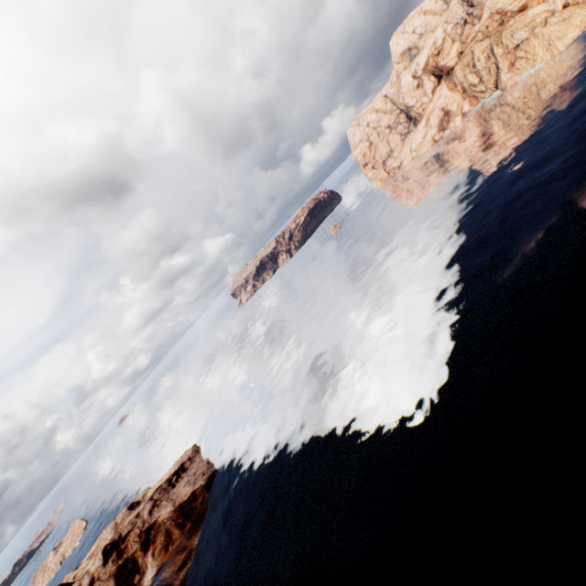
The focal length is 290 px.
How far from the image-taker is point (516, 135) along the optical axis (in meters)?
64.4

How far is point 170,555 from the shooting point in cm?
5350

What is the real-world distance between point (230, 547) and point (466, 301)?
49.2 meters

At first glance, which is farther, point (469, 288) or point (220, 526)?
point (220, 526)

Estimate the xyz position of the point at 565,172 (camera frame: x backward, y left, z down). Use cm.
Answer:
(-4384, -4076, -1802)

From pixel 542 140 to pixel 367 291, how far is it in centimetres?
4271

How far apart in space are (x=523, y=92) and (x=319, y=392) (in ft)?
314

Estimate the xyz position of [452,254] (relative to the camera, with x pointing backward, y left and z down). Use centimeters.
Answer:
(-5144, -2805, -683)

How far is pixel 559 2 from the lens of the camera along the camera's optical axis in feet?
260

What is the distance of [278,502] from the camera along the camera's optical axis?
137 ft

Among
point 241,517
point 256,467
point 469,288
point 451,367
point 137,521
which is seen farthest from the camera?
point 137,521

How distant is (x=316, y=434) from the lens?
45.8 metres

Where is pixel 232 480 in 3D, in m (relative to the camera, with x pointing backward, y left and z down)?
(-55.31, 11.49, 35.35)

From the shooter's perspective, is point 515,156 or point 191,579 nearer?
point 191,579

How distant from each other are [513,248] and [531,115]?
154ft

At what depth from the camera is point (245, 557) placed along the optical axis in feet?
129

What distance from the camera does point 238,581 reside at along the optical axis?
37375 mm

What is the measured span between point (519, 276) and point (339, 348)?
32.1 m

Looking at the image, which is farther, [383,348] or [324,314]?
[324,314]

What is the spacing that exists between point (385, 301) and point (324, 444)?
94.2ft

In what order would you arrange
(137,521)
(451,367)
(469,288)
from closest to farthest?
(451,367) < (469,288) < (137,521)

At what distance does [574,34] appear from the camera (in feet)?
253

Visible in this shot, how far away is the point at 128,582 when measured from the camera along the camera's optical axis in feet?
171
